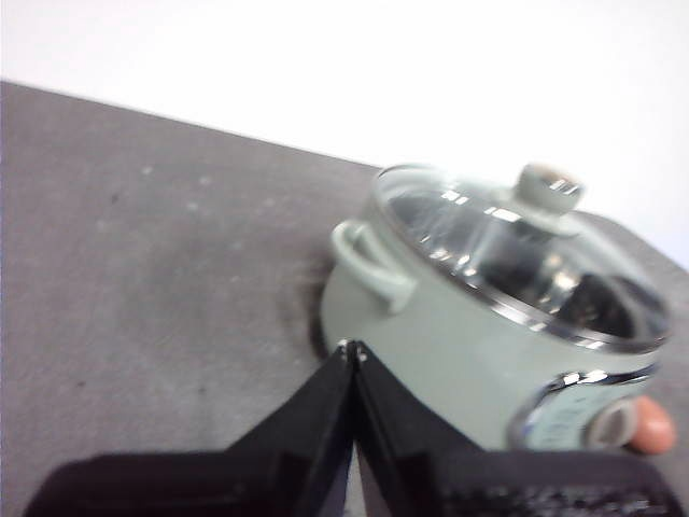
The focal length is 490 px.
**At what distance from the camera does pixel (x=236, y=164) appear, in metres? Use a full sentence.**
Pixel (x=236, y=164) lies at roughly 0.671m from the camera.

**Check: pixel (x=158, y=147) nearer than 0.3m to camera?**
nope

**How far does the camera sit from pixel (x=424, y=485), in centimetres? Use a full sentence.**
Pixel (x=424, y=485) is at a depth of 5.8cm.

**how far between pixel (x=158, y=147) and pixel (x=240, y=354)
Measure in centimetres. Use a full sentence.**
The direct distance between pixel (x=158, y=147) and pixel (x=240, y=354) works out to 38.0cm.

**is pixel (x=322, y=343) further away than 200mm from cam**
yep

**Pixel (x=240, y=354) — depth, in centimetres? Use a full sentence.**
Relative to the camera, pixel (x=240, y=354) sits at a depth of 36.8cm.

